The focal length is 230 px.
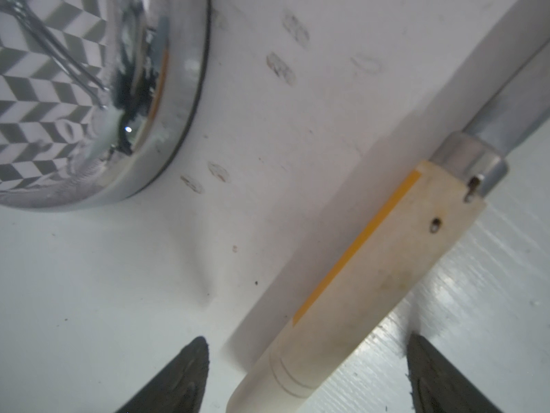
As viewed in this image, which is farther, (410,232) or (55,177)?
(55,177)

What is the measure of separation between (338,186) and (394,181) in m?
0.018

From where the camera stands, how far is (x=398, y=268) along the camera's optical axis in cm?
6.3

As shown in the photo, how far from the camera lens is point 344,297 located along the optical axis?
0.230ft

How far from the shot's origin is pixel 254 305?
103mm

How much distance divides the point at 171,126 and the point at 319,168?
0.173ft

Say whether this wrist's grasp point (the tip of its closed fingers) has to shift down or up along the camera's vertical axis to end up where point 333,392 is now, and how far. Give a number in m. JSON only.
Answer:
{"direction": "down", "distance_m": 0.029}

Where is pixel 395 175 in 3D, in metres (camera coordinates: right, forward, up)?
(0.040, 0.074, 0.009)

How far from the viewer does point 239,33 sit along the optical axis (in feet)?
0.245

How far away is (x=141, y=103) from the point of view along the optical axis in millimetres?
74

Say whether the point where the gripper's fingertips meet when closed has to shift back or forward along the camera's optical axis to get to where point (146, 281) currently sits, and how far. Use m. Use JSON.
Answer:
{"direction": "forward", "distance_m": 0.022}

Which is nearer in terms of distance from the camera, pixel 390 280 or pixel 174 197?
pixel 390 280

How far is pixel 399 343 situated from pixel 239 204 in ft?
0.273

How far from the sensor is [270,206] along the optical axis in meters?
0.088

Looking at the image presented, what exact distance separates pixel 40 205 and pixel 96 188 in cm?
2.6

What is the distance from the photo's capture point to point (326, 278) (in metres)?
0.077

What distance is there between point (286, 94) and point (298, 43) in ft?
0.044

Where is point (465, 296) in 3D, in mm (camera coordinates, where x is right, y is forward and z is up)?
(69, 78, -30)

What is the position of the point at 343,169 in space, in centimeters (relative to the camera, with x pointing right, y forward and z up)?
(2.4, 7.8, 1.1)

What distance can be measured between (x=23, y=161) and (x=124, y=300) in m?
0.069

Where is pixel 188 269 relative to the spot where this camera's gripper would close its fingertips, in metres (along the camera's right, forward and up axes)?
(-0.050, 0.014, 0.027)

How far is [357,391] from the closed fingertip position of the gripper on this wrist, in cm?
3.9

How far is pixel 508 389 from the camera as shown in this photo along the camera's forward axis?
0.274ft

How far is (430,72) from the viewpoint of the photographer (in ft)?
0.210
